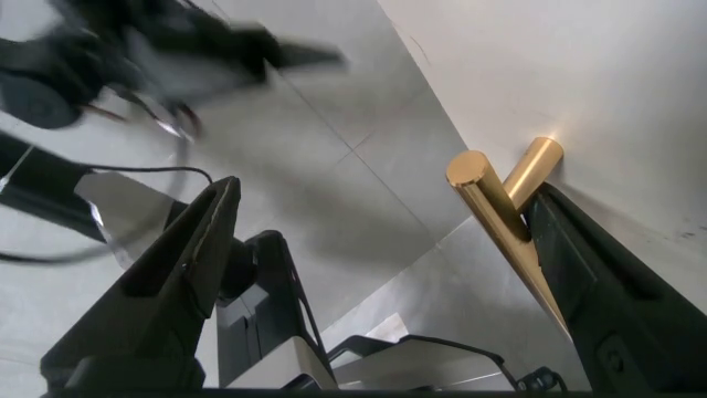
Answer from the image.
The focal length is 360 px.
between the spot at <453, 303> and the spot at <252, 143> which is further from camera spot at <453, 303>
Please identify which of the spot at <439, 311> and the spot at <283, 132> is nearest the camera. spot at <283, 132>
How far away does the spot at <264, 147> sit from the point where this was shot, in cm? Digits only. 62.8
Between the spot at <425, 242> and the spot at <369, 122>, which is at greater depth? spot at <425, 242>
